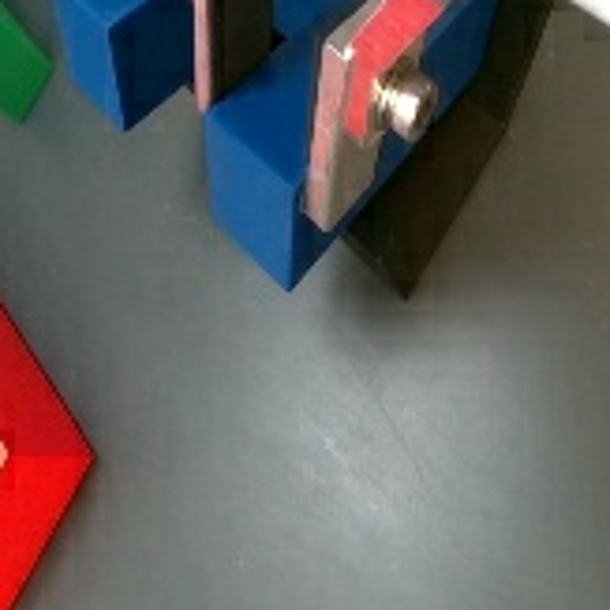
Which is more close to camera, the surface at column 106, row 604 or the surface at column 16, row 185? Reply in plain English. the surface at column 106, row 604
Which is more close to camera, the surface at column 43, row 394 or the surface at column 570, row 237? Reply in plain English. the surface at column 570, row 237
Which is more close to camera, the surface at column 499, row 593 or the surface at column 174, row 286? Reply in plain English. the surface at column 499, row 593
